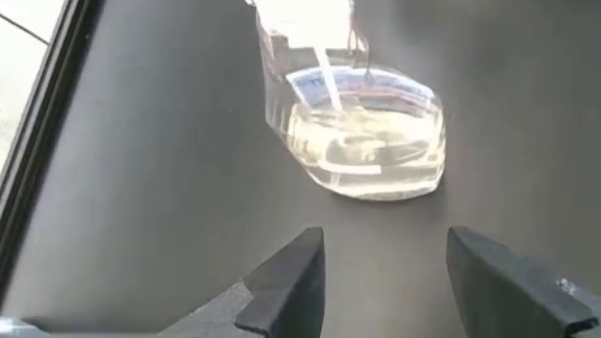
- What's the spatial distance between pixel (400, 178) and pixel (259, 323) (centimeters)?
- approx. 21.8 cm
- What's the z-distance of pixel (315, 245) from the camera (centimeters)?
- approx. 9.3 cm
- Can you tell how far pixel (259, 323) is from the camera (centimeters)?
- approx. 6.1 cm
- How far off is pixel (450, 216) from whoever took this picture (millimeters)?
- approx. 316 mm
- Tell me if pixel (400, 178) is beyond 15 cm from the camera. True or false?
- true
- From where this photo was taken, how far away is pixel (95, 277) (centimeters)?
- approx. 39.6 cm
